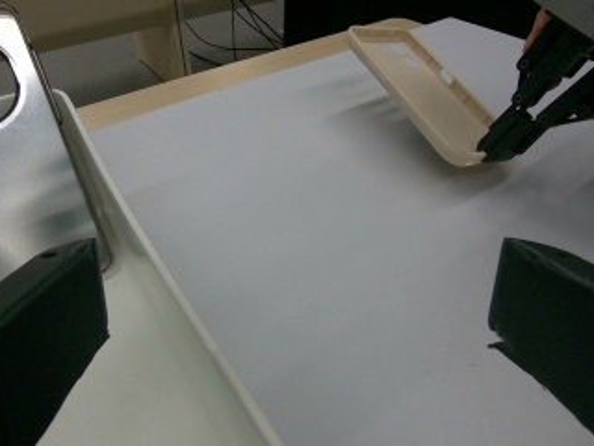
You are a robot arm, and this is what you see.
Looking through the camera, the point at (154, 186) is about 12.5 in away.
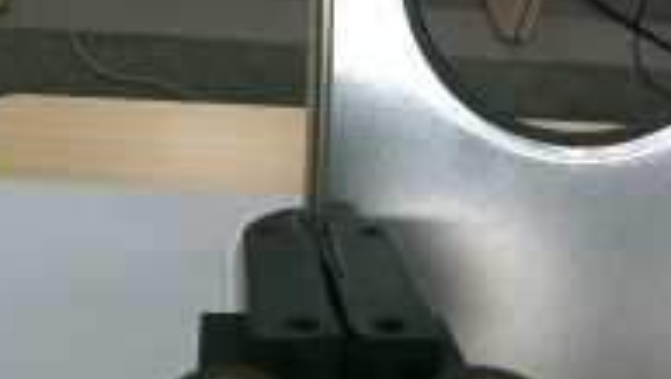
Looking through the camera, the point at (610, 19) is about 78.2 in away.
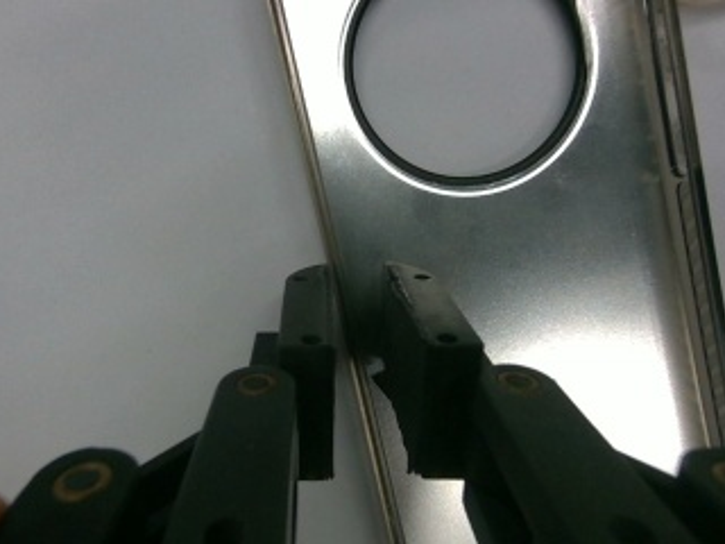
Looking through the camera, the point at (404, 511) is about 4.6 in away.
